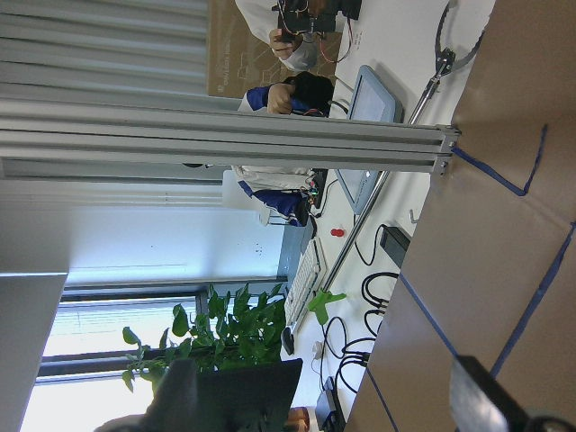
(1) Is point [533, 267] nearer than 30 centimetres to the camera or not?
Solution: Nope
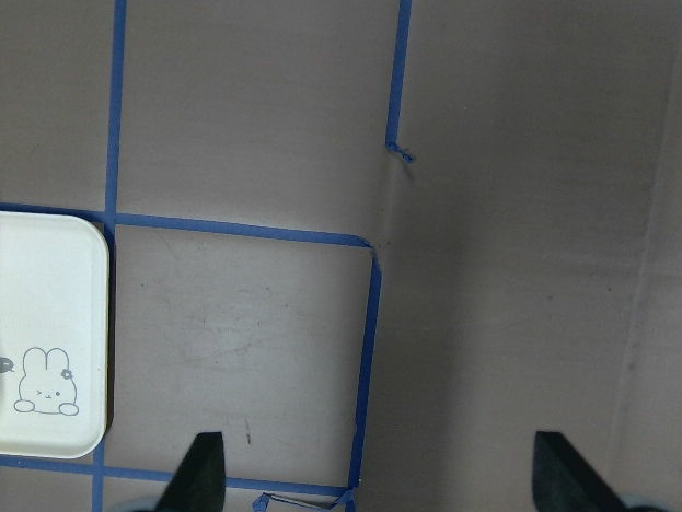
(2) Is point [449, 165] nearer than 20 centimetres to the camera or not?
Solution: Nope
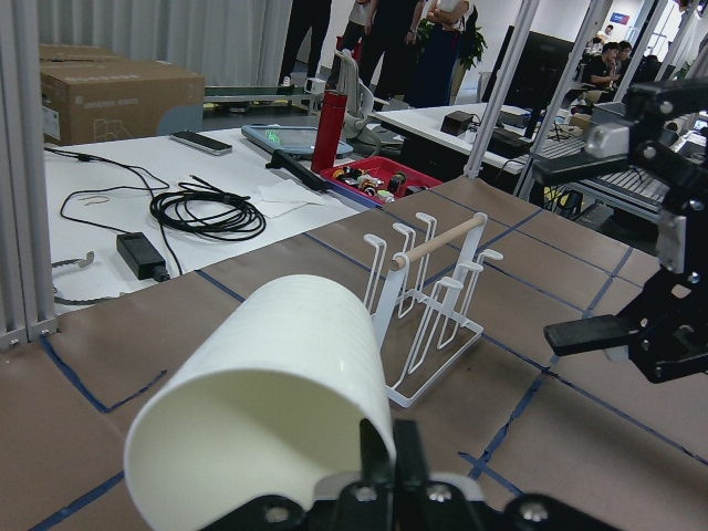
(3) Is point [316, 225] nearer than 67 centimetres to the camera or not?
Solution: Nope
